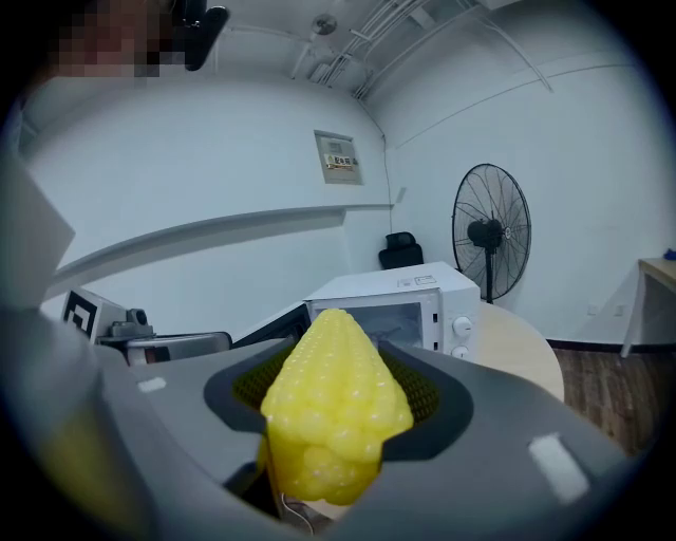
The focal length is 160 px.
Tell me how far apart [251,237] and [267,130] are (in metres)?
0.864

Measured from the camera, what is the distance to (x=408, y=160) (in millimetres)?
1437

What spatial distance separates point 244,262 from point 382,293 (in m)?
1.043

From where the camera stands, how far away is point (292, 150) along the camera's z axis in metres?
1.086

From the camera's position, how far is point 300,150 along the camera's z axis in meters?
1.122

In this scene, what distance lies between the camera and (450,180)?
1.162 meters

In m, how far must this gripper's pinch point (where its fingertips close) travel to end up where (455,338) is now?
0.330

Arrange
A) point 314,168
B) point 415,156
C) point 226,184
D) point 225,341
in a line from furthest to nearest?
1. point 415,156
2. point 314,168
3. point 226,184
4. point 225,341

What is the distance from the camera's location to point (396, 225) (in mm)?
1667

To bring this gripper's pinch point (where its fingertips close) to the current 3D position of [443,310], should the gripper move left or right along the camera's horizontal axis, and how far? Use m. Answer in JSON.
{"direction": "right", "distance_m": 0.221}

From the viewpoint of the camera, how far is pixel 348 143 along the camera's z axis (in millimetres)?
1414

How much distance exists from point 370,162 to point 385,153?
30.9 centimetres

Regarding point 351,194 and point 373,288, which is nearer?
point 373,288

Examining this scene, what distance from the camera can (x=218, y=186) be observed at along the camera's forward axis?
830 mm

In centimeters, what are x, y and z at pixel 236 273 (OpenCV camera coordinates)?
(-73.0, 6.2, 101.6)

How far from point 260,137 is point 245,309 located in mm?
1293

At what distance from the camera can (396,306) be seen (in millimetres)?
628

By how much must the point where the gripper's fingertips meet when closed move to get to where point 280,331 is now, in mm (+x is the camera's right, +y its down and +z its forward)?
(-129, 102, 236)

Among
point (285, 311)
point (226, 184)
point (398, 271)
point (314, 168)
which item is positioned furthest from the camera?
point (314, 168)

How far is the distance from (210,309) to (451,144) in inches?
92.25

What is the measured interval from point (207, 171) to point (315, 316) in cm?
115.3

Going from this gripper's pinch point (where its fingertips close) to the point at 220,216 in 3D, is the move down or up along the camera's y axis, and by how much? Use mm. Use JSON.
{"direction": "up", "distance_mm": 359}

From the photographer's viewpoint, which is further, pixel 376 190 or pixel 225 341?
pixel 376 190

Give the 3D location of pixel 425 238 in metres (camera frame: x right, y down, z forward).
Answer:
(0.898, -0.273, 1.532)

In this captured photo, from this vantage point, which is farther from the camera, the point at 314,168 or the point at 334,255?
the point at 334,255

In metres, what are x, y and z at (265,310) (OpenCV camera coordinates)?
(-0.554, 0.345, 1.117)

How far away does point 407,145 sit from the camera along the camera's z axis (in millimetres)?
1392
